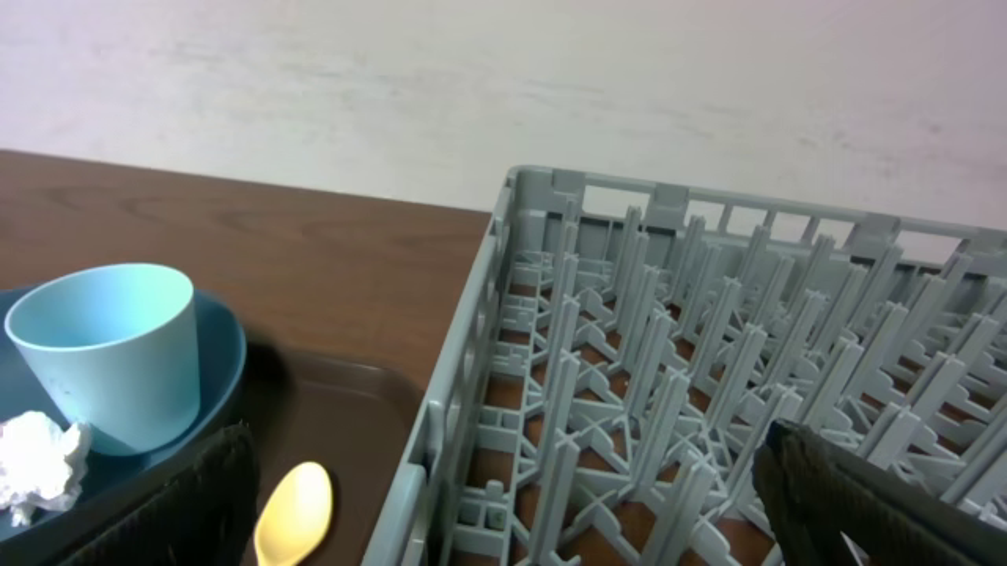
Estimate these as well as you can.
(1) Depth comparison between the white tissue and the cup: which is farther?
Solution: the cup
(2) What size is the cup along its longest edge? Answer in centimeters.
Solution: 9.9 centimeters
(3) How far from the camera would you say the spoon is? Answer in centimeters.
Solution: 24.2 centimeters
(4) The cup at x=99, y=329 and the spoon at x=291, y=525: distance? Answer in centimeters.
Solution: 15.2 centimeters
